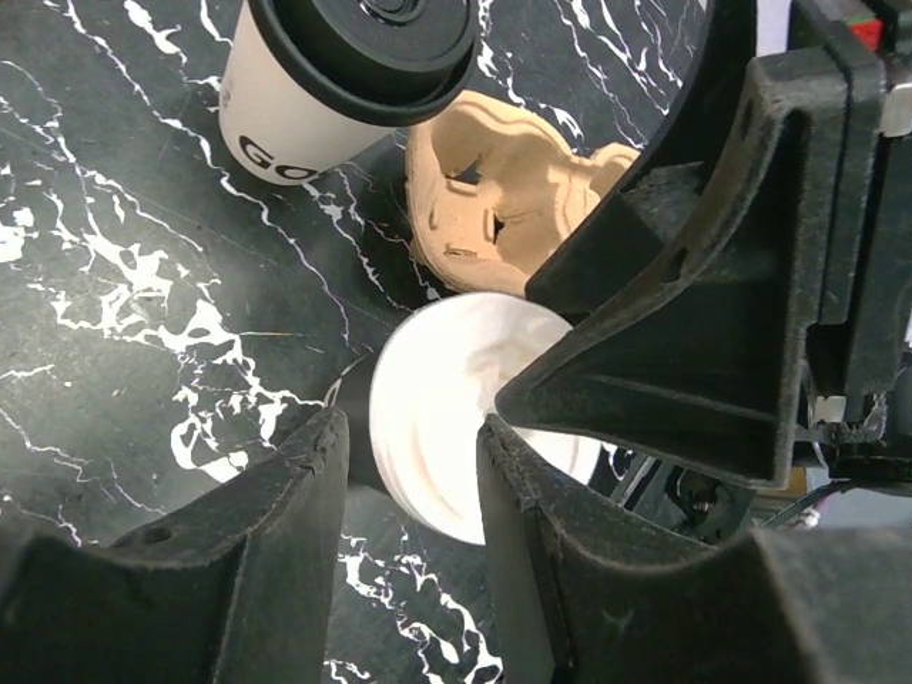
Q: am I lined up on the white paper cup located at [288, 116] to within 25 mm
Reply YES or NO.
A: NO
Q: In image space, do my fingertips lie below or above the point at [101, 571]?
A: above
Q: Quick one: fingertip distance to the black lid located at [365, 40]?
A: 5.0 in
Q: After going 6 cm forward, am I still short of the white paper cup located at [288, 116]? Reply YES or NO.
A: YES
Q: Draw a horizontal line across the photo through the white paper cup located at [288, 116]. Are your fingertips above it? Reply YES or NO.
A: NO
